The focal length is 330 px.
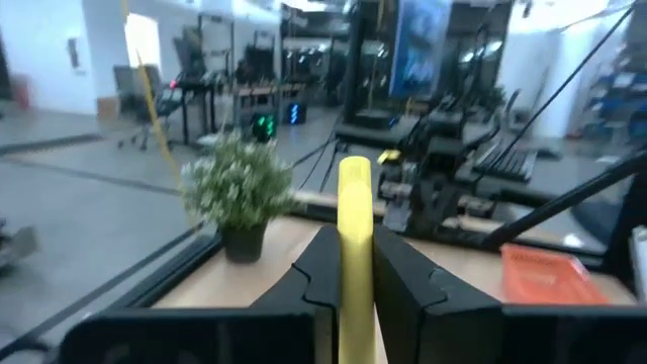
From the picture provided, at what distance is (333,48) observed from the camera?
4.720 meters

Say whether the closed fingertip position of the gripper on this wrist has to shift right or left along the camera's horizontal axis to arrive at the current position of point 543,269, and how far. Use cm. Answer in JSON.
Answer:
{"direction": "right", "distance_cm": 37.8}

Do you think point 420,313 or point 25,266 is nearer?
point 420,313

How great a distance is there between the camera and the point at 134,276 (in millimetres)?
1891

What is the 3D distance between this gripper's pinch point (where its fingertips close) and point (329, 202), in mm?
733

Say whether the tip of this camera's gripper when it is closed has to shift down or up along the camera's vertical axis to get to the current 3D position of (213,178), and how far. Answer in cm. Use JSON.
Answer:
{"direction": "up", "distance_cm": 2.9}

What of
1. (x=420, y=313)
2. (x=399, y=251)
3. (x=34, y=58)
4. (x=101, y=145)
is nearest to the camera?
(x=420, y=313)

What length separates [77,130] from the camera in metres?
3.910

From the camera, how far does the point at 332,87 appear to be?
4914 mm

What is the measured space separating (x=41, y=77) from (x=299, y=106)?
309.3cm

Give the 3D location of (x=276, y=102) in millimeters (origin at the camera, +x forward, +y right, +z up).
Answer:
(4786, -725, 1205)

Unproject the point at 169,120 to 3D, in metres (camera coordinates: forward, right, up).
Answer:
(4.179, -2.011, 0.824)

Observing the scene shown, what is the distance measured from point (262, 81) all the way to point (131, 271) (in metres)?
3.373

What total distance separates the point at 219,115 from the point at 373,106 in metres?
3.635

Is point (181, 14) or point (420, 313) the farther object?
point (181, 14)

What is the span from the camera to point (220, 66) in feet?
14.255

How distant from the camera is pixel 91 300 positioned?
1682 mm

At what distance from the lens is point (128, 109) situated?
4122mm

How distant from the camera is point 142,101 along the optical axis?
4.160 m

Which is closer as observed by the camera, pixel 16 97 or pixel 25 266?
pixel 25 266

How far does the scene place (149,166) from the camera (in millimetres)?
3819

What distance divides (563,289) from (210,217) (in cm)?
58.9

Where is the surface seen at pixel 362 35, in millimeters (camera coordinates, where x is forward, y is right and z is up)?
(1140, 127, 521)

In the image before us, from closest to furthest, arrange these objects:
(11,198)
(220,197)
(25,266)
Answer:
(220,197), (25,266), (11,198)

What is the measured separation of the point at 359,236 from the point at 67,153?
5.037m

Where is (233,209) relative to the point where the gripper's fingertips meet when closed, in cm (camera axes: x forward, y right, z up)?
(37.7, -14.8, -1.8)

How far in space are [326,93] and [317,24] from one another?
3.122 feet
